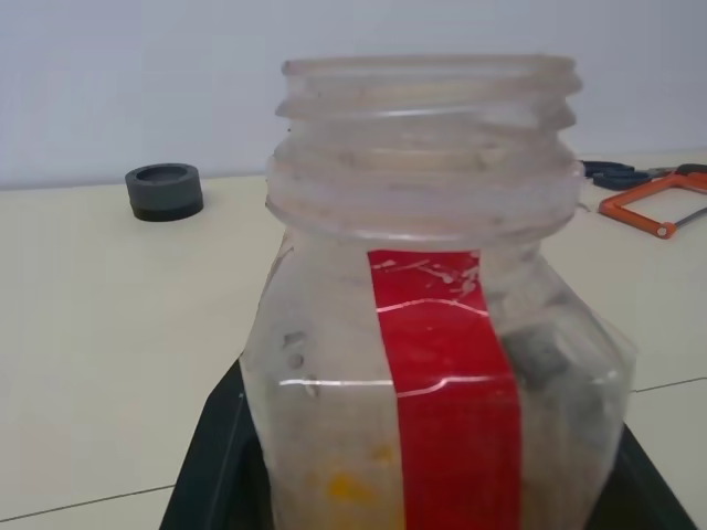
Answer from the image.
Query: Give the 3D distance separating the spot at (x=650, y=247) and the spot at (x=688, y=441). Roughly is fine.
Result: 22 centimetres.
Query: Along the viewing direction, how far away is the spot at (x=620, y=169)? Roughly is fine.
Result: 51 centimetres.
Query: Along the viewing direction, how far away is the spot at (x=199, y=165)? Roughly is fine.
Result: 48 centimetres.
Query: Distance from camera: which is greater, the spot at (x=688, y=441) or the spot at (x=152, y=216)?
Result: The spot at (x=152, y=216).
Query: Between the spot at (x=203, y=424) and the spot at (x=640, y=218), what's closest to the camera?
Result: The spot at (x=203, y=424).
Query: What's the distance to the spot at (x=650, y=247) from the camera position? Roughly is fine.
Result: 36 centimetres.
